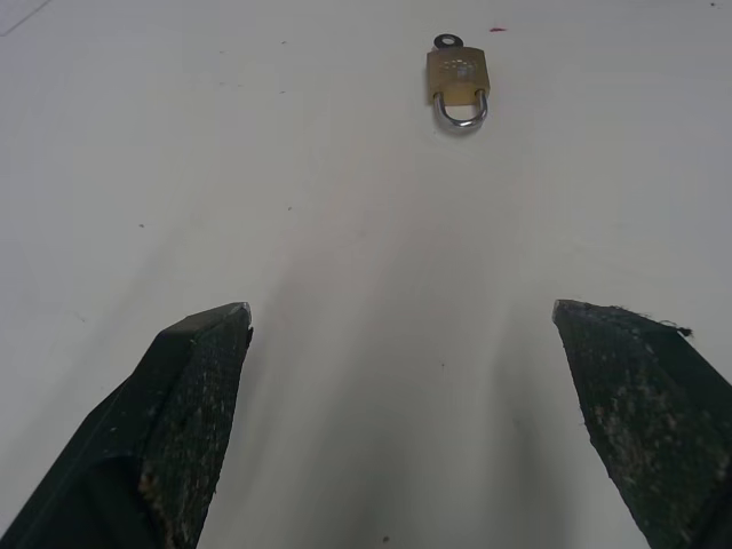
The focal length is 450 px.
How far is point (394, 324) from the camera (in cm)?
14.2
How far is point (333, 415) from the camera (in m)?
0.129
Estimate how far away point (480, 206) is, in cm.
16.1
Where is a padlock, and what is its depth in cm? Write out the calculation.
Pixel: (458, 78)
Edge pixels: (427, 81), (488, 81)
Size in pixels = 488 - 427 = 61 px
True size ~ 2.4 cm
Distance from the camera = focal length * true size / size in pixels = 450 * 2.4 / 61 = 17.7 cm
